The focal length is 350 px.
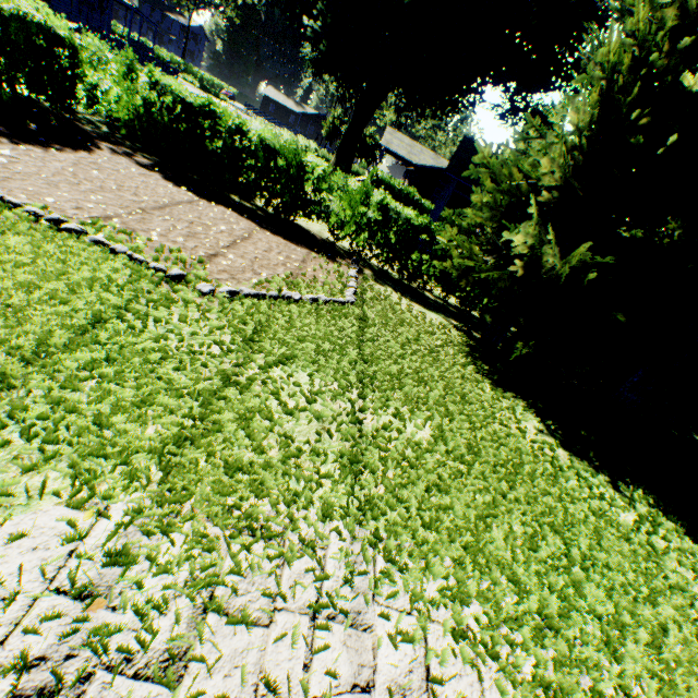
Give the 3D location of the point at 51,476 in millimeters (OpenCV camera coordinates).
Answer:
(-1768, 756, 2076)

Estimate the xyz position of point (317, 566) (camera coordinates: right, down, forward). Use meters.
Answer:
(-0.21, 1.46, 2.35)

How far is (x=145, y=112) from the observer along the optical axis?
8430 mm

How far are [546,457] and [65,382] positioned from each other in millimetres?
5705

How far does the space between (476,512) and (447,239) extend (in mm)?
5631

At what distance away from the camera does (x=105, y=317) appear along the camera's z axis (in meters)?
3.32

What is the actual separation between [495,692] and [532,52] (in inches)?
1340

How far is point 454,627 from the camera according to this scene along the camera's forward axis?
2.43 m

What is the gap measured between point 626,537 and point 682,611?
2.74ft

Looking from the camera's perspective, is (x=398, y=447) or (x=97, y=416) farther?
(x=398, y=447)

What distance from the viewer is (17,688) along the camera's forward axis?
1.40 m

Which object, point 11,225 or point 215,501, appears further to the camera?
point 11,225

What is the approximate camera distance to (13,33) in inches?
248

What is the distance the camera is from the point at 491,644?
2.38 metres

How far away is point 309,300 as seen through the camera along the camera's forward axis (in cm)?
580

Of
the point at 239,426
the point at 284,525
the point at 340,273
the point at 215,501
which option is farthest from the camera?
the point at 340,273

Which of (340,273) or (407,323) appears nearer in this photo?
(407,323)

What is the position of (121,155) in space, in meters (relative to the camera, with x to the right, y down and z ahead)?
(-5.14, -4.37, 7.88)

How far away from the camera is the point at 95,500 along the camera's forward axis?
2070mm

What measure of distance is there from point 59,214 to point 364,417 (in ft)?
15.6

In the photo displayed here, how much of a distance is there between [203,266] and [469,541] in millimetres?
4717

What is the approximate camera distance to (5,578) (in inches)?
64.6

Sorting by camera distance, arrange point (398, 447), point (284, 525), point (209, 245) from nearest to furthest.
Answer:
point (284, 525) < point (398, 447) < point (209, 245)
